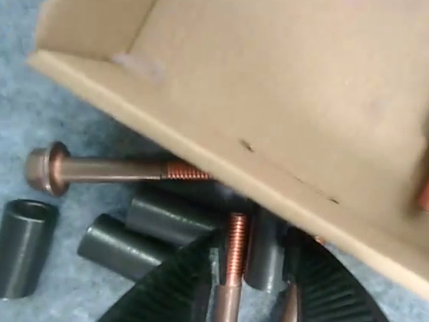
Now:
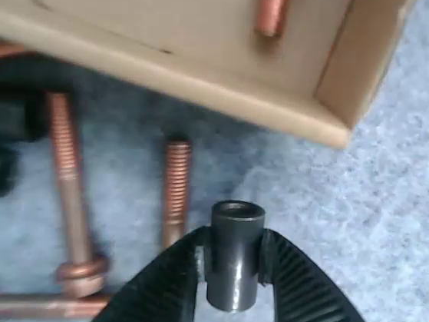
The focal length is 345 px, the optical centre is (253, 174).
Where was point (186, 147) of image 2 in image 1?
hidden
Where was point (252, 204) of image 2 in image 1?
out of view
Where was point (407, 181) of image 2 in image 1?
out of view
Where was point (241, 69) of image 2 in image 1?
[388, 224]
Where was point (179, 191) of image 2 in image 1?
hidden
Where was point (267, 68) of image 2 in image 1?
[409, 227]
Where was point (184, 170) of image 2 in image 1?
hidden
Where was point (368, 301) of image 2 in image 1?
out of view
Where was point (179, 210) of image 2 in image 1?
out of view
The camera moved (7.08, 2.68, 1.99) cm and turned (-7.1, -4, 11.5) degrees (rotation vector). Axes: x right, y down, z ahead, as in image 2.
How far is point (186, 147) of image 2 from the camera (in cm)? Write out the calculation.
Match in image 1: hidden, so can't triangulate
Depth by eye ≈ 12.3 cm
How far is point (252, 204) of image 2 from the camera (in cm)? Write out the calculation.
Match in image 1: out of view, so can't triangulate
Depth by eye ≈ 12.4 cm
